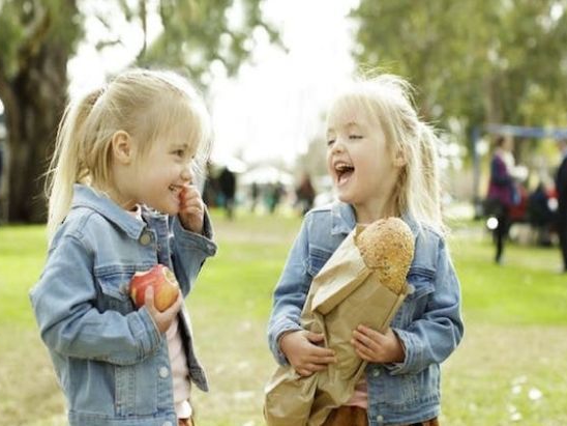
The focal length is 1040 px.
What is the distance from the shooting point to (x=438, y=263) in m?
2.95

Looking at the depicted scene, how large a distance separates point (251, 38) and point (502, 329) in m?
18.0

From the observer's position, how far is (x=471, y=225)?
30277mm

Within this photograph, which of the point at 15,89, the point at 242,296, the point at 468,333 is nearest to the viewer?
the point at 468,333

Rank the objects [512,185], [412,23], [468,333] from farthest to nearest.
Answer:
[412,23] → [512,185] → [468,333]

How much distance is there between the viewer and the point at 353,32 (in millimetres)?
33255

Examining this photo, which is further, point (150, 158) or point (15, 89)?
point (15, 89)

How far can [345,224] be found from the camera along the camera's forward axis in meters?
3.03

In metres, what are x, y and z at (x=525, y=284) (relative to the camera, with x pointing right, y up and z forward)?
(2.96, -0.87, 12.72)

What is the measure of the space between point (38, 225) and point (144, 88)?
821 inches

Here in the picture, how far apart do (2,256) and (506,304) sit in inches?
278

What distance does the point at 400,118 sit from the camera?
3063 mm

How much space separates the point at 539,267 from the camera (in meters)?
15.3

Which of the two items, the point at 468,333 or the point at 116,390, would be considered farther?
the point at 468,333

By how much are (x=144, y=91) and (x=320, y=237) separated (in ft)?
2.27

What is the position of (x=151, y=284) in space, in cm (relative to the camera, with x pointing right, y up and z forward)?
(-32, -18, 255)

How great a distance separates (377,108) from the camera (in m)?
3.01

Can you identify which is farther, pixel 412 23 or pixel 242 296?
pixel 412 23

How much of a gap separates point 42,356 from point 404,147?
4.95 metres

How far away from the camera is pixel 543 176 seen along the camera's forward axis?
20.8 m

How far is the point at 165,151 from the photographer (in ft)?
8.80

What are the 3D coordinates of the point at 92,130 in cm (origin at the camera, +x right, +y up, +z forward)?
(-50, 22, 272)

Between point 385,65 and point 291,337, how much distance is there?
4.55ft
